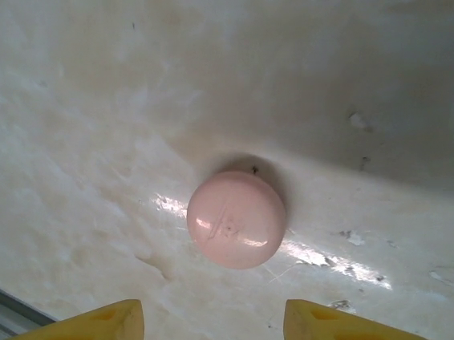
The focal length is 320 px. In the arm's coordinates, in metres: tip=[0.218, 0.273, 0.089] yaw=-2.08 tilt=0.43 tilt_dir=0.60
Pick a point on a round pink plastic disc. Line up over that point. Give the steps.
Round pink plastic disc: at (236, 219)
Going straight down, the gripper lands at: (261, 241)
Offset right in the image ≈ -0.012 m
Offset up in the image ≈ 0.009 m
Image right, in the arm's axes = (cos(yaw), sin(yaw)) = (cos(-2.08), sin(-2.08)) = (-0.487, -0.873)
Image up, in the arm's axes = (-sin(yaw), cos(yaw)) = (0.873, -0.487)
Move = offset right · image right + offset up · image up = -0.012 · (-0.487, -0.873) + 0.009 · (0.873, -0.487) = (0.014, 0.006) m
Goal = tip + move = (0.218, 0.273) + (0.014, 0.006) = (0.232, 0.279) m
Distance to move = √(0.014² + 0.006²) = 0.015 m
Lined up before the move (within 0.02 m)? 0.015 < 0.02, so yes
